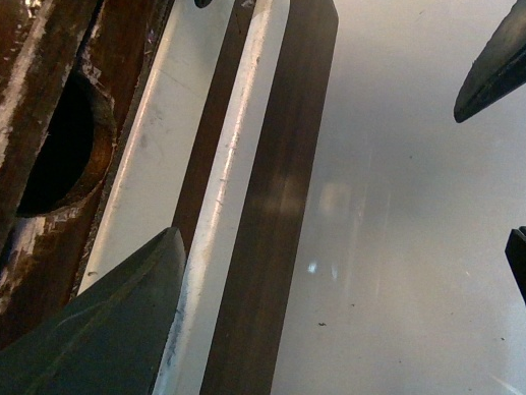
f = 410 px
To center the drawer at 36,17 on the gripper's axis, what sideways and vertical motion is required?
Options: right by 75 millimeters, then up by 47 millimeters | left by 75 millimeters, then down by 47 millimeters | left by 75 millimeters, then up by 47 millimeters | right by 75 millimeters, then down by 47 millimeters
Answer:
left by 75 millimeters, then up by 47 millimeters
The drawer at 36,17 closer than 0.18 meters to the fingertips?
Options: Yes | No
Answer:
Yes
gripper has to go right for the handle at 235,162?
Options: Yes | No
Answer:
No
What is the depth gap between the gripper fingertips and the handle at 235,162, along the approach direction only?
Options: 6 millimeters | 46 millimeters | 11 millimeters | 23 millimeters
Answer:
23 millimeters
